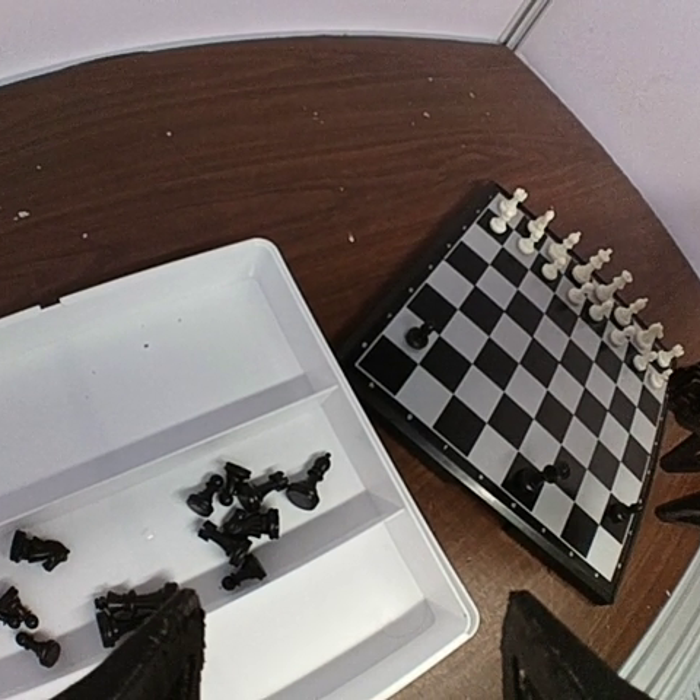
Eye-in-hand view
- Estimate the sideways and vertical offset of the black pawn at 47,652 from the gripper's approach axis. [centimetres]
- Go 15.5 cm left and 12.5 cm down.
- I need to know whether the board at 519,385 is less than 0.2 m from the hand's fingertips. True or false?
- False
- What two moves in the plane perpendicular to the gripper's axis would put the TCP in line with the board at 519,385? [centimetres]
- Go 12.4 cm right and 7.4 cm down.
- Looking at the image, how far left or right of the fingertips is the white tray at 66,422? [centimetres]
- Just about 16.5 cm left.
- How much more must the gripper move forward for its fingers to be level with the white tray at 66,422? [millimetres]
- About 149 mm along the axis.
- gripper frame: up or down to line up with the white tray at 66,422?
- Go down.
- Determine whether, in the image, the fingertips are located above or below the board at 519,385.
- The fingertips appear below the board at 519,385 in the image.
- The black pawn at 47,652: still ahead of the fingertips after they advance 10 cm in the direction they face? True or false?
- False
